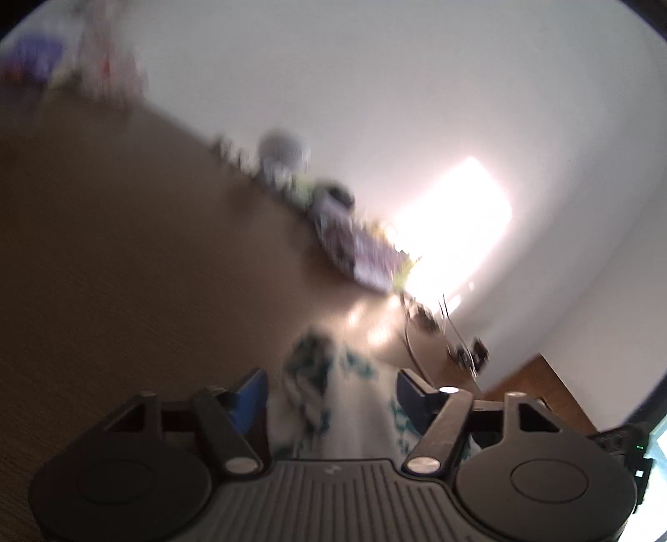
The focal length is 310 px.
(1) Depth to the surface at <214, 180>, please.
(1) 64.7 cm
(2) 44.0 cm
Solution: (2) 44.0 cm
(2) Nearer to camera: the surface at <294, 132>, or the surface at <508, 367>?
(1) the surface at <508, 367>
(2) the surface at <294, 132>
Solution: (2) the surface at <294, 132>
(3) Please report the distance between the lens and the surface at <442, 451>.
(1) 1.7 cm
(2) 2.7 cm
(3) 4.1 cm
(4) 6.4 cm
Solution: (4) 6.4 cm
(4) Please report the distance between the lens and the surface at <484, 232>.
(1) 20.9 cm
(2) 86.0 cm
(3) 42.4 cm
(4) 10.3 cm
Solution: (2) 86.0 cm
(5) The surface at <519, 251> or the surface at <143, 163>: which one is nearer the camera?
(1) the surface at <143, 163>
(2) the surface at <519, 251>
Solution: (1) the surface at <143, 163>
